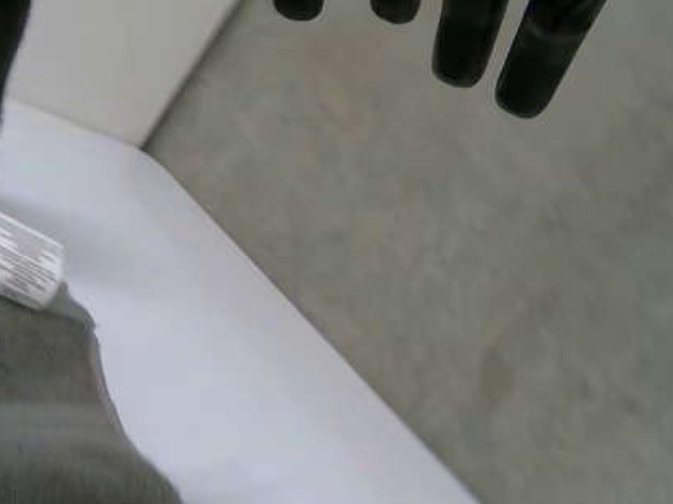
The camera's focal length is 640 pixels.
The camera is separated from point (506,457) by 64.0 centimeters.
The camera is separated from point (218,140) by 88.9 centimeters.
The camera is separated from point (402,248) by 72.8 centimeters.
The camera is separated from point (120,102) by 86.8 centimeters.
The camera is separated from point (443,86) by 73.7 centimeters.
